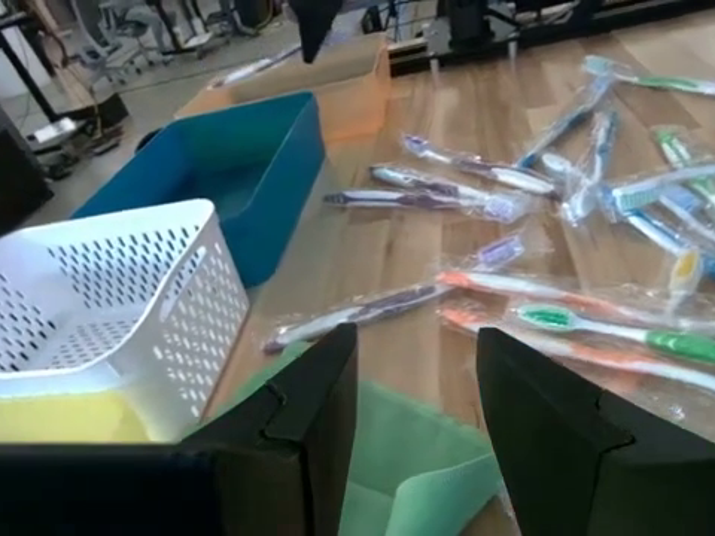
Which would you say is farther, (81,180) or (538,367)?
(81,180)

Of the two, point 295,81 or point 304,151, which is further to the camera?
point 295,81

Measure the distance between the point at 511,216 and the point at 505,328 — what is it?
0.374ft

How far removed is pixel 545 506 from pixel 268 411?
0.147 ft

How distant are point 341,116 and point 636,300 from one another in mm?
400

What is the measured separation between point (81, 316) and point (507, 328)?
0.346 metres

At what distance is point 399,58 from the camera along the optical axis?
712 mm

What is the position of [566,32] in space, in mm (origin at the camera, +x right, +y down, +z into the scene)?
(285, -321, 642)

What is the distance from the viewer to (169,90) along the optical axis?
14.685 feet

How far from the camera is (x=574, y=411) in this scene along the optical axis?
0.066 m

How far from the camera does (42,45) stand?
404.8 centimetres

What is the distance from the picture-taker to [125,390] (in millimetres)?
238

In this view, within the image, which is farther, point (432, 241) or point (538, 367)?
point (432, 241)

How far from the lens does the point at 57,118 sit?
3765mm

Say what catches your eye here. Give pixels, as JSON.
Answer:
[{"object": "green cloth", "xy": [402, 477]}]

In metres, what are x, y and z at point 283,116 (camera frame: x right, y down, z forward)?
(-0.082, -0.170, 0.548)

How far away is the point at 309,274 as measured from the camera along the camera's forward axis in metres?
0.384

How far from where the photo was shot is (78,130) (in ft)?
12.123
